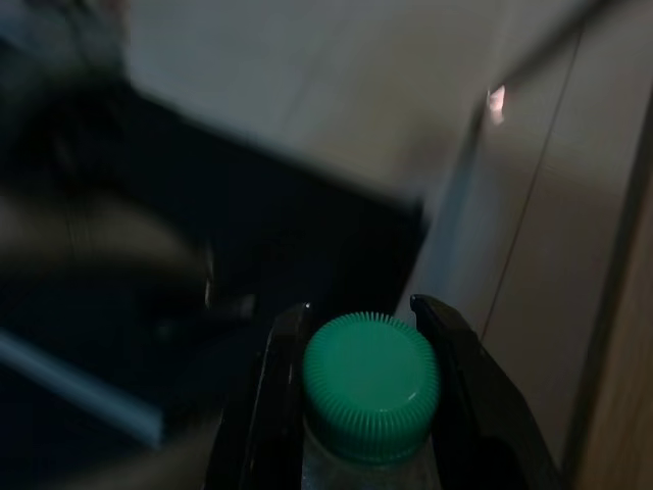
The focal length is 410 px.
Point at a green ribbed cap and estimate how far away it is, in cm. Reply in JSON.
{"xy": [370, 370], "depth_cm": 7.9}
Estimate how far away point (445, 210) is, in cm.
89.3
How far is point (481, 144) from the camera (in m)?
0.928
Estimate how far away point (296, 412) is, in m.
0.072
